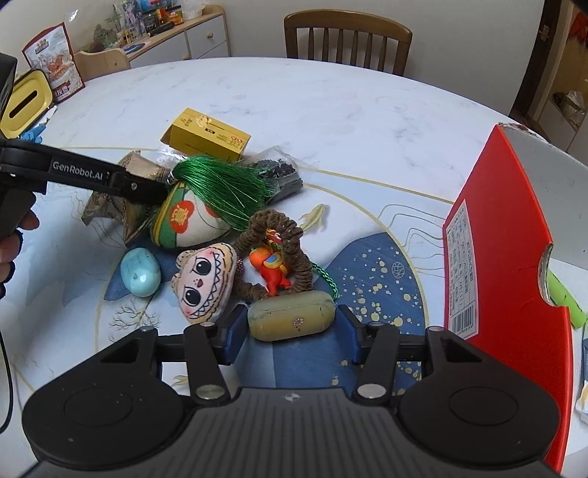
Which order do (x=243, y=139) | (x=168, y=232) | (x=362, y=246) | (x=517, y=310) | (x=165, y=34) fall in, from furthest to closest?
1. (x=165, y=34)
2. (x=243, y=139)
3. (x=362, y=246)
4. (x=168, y=232)
5. (x=517, y=310)

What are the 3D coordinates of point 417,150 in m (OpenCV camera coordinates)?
(0.138, -0.103, 0.266)

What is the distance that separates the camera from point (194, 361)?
0.069 meters

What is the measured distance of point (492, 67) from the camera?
0.698 metres

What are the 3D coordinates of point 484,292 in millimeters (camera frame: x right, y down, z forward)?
(106, 26, 122)

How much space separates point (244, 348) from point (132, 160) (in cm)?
18.0

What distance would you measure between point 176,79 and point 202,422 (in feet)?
1.740

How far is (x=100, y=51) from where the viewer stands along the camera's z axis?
554mm

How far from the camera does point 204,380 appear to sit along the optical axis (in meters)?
0.061

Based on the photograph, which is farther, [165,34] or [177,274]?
[165,34]

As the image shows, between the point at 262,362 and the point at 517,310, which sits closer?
the point at 517,310

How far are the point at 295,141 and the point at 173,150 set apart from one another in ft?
0.413

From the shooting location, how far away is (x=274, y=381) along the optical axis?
0.152 m

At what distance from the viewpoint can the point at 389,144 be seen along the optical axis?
0.272 metres

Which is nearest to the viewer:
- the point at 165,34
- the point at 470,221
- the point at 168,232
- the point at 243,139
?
the point at 470,221

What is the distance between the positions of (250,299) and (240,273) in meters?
0.023

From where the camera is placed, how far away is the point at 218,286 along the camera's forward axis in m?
0.153

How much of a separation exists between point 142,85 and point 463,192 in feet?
1.832

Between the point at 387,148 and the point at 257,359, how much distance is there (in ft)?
0.779

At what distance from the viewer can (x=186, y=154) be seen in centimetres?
23.7

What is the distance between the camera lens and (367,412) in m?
0.049

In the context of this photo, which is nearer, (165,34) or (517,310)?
(517,310)

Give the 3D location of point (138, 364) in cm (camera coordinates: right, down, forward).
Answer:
(-4.3, 3.3, 6.3)
